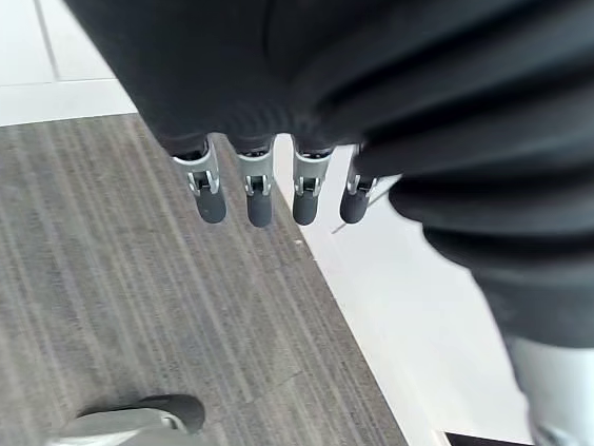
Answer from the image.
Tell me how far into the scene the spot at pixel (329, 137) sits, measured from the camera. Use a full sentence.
The range from the camera to the spot at pixel (329, 137) is 3.1 in.

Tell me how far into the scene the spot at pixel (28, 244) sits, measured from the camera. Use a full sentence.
The range from the camera to the spot at pixel (28, 244) is 19.7 in.

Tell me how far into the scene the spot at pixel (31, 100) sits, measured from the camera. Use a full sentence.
The range from the camera to the spot at pixel (31, 100) is 21.4 in.

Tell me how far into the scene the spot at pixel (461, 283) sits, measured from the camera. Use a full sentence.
The range from the camera to the spot at pixel (461, 283) is 18.0 in.

